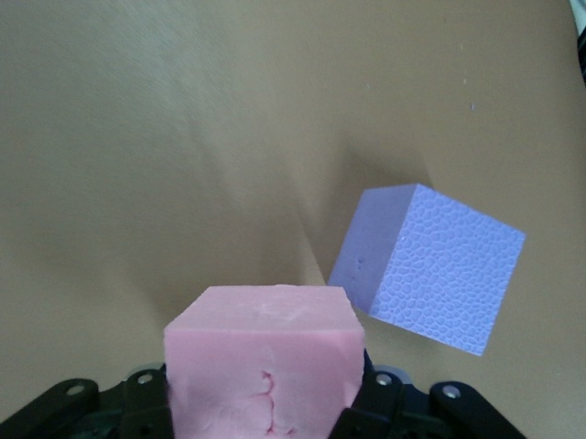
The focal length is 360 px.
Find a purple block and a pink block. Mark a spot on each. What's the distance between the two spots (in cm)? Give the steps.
Purple block: at (426, 262), depth ≈ 15.0 cm
Pink block: at (265, 360), depth ≈ 10.8 cm
Difference in the image plane ≈ 6.9 cm
Depth difference = 15.0 − 10.8 = 4.2 cm
Distance = √(difference in the image plane² + depth difference²) = √(6.9² + 4.2²) = 8.1 cm
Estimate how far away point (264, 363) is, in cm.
10.8
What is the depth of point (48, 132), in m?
0.173
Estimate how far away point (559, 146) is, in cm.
23.3
